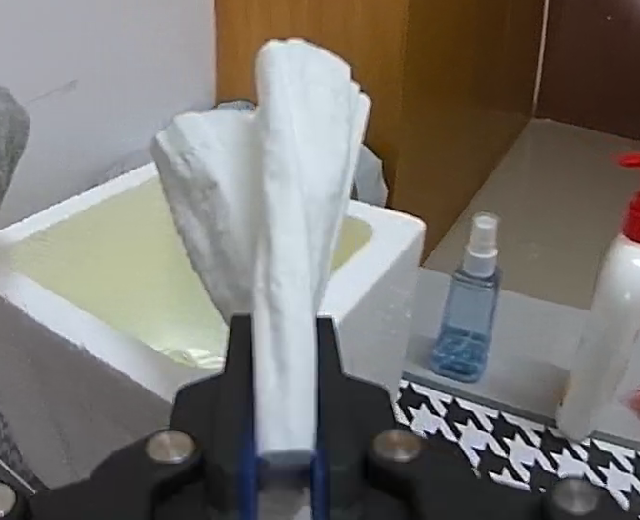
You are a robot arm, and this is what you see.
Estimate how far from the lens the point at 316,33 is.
1.445 metres.
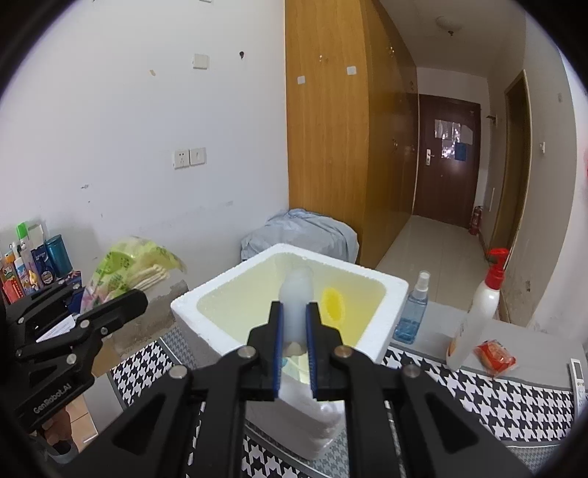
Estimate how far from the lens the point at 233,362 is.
0.071 metres.
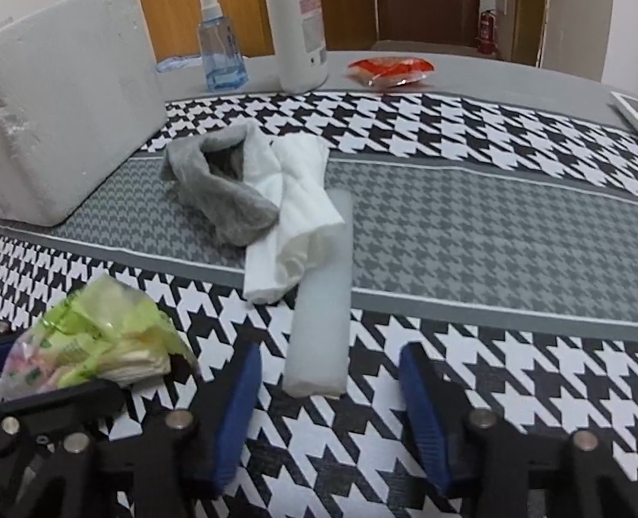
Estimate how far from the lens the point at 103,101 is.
0.243 metres.
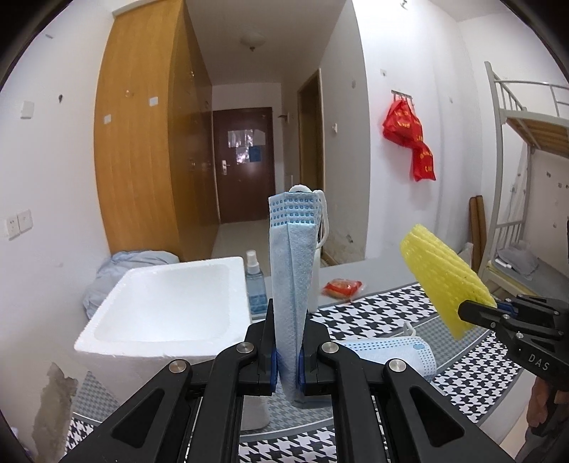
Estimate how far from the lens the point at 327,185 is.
2.022 metres.
